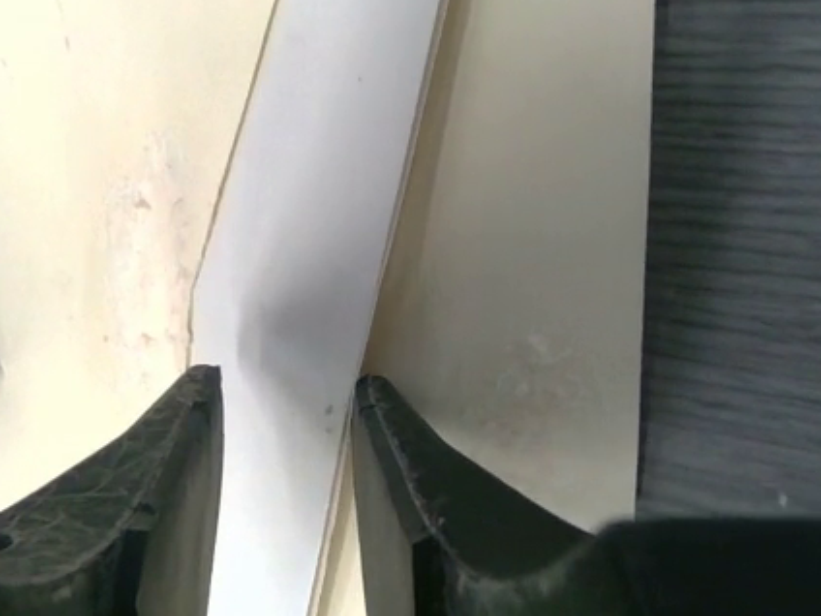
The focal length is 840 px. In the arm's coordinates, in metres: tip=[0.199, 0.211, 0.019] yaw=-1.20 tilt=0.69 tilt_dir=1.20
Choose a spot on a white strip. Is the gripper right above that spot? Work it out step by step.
White strip: pixel (285, 293)
Going straight down, the gripper lands at: (301, 376)
Gap right in the image ~ -0.003 m
Gap up in the image ~ 0.016 m
Image right, in the arm's axes = (cos(yaw), sin(yaw)) = (cos(-1.20), sin(-1.20)) = (0.362, -0.932)
Image up, in the arm's axes = (-sin(yaw), cos(yaw)) = (0.932, 0.362)
Move = gap right * image right + gap up * image up = -0.003 * (0.362, -0.932) + 0.016 * (0.932, 0.362) = (0.014, 0.009) m
New position = tip + move = (0.199, 0.211) + (0.014, 0.009) = (0.213, 0.220) m
Distance to move = sqrt(0.014**2 + 0.009**2) = 0.017 m
Lined up (within 0.02 m)? 0.017 < 0.02, so yes
